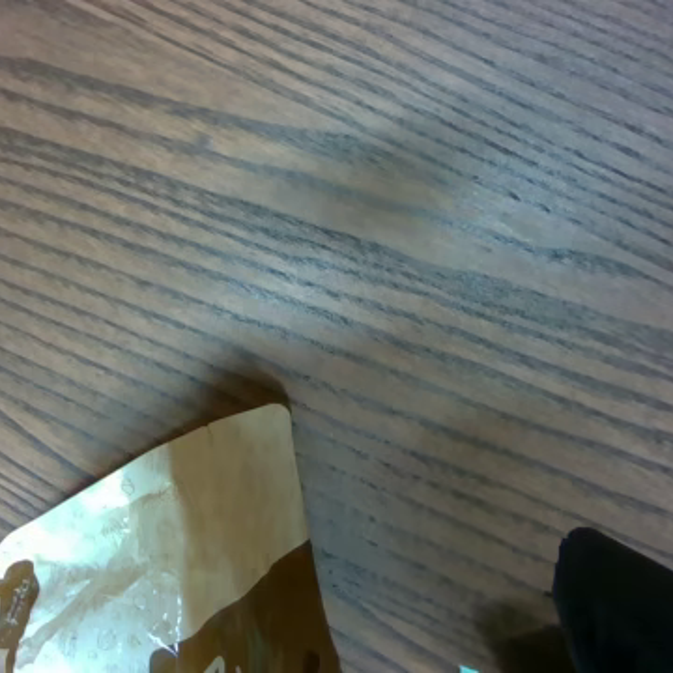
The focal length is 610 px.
**What's the straight-line gap from fingertip to the packet? [cm] Don't use digits.**
five centimetres

